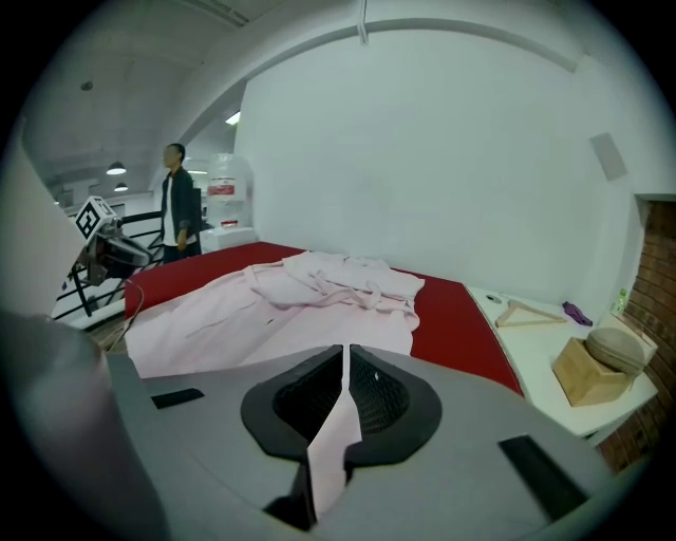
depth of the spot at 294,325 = 28 centimetres.
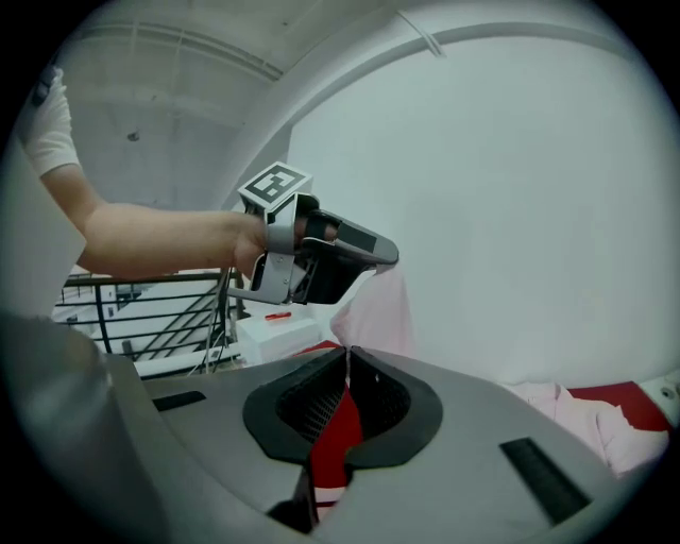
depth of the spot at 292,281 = 15 centimetres.
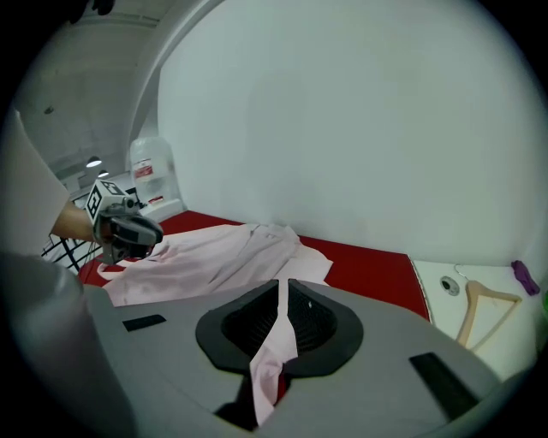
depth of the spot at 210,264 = 30 centimetres.
